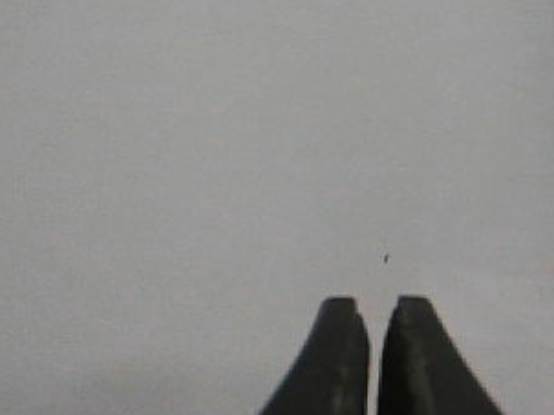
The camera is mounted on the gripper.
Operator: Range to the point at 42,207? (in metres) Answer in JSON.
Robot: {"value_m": 0.264}
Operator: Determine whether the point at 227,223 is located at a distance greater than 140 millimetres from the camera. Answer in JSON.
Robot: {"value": true}
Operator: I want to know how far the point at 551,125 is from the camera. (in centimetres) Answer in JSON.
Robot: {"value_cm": 23.8}
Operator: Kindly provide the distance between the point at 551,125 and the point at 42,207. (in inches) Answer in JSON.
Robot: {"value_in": 5.6}
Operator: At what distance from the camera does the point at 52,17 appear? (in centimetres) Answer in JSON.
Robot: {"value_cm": 24.5}
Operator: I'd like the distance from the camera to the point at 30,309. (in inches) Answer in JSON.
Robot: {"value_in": 10.8}
